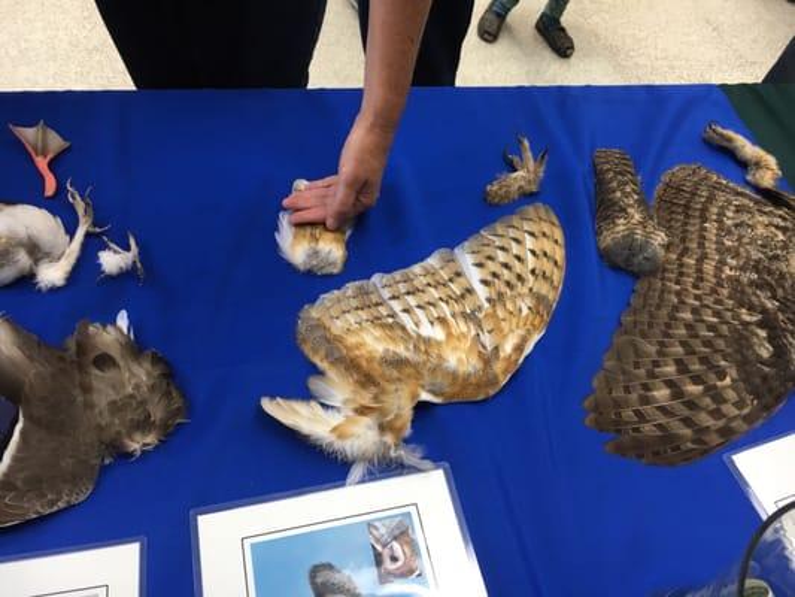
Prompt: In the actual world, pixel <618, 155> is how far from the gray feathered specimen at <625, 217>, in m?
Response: 0.128 m

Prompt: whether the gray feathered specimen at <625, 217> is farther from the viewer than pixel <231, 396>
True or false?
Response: true

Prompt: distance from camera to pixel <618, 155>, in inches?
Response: 57.1 in

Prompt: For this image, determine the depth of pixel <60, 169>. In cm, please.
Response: 131.0 cm

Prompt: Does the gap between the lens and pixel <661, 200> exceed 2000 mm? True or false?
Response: false

